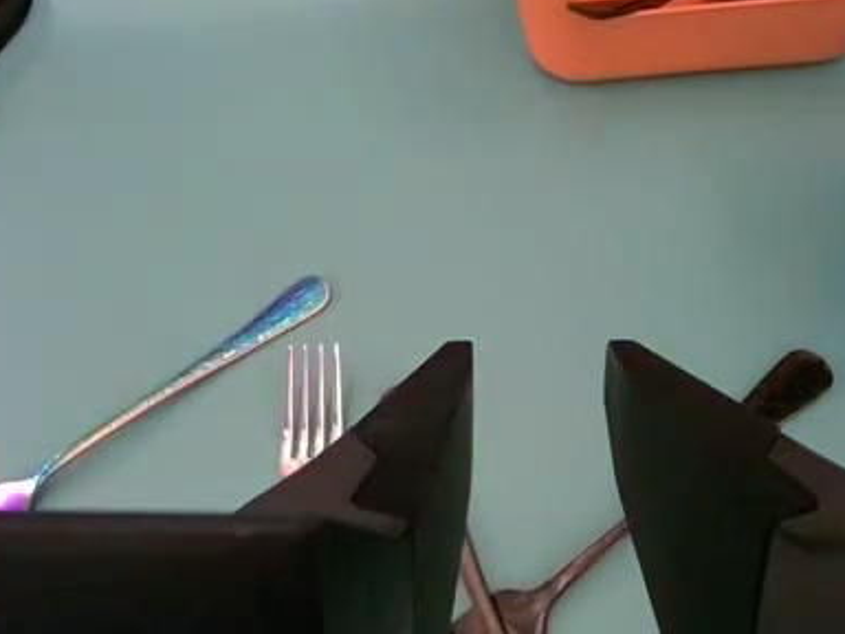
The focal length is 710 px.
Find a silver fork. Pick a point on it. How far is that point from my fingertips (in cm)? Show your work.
Where the fingertips would meet: pixel (536, 369), depth ≈ 11.0 cm
Silver fork: pixel (313, 395), depth ≈ 28.9 cm
Forward = object depth - fingertip depth = 28.9 - 11.0 = 17.9 cm
Right of the fingertips ≈ -7.4 cm
Down from the fingertips ≈ 4.2 cm
Distance = sqrt(forward^2 + right^2 + down^2) = sqrt(17.9^2 + (-7.4)^2 + 4.2^2) = 19.8 cm
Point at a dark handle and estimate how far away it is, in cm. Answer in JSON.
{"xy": [788, 381], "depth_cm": 26.8}
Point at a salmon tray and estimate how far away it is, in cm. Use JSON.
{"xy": [707, 42], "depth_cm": 35.6}
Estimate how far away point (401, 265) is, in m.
0.327
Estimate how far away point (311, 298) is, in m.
0.319
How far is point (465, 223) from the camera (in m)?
0.339
